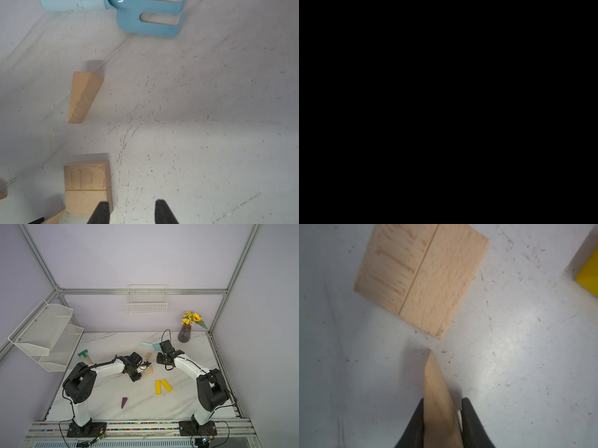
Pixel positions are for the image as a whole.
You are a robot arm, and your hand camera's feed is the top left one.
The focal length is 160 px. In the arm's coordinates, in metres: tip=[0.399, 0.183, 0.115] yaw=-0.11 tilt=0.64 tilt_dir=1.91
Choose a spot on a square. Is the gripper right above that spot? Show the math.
Square: pixel (87, 186)
Going straight down, the gripper lands at: (158, 173)
Error right in the image ≈ -0.087 m
Error up in the image ≈ -0.018 m
Image right, in the arm's axes = (cos(yaw), sin(yaw)) = (cos(-0.11), sin(-0.11)) = (0.994, -0.110)
Image up, in the arm's axes = (-sin(yaw), cos(yaw)) = (0.110, 0.994)
Move = error right × image right + error up × image up = -0.087 × (0.994, -0.110) + (-0.018) × (0.110, 0.994) = (-0.088, -0.008) m
Target = tip + move = (0.399, 0.183) + (-0.088, -0.008) = (0.311, 0.175) m
Distance to move = √((-0.088)² + (-0.008)²) = 0.088 m
Lined up (within 0.02 m)? 0.088 ≥ 0.02, so no
